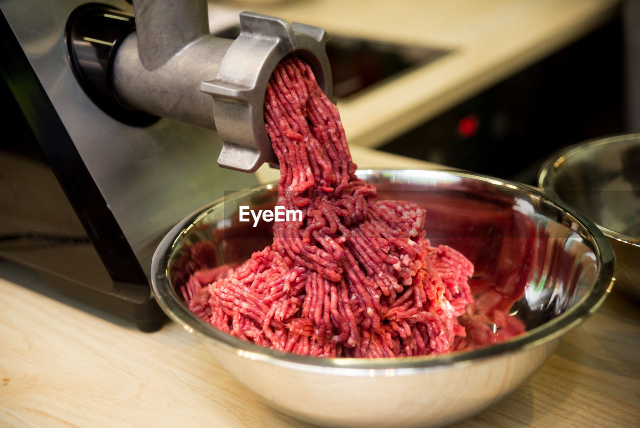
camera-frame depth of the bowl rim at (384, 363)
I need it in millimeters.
Around 415 millimetres.
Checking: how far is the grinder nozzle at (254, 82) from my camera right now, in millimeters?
Around 469 millimetres.
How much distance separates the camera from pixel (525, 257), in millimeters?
Around 568 millimetres.
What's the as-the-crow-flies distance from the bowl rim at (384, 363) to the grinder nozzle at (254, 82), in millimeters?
Around 163 millimetres.
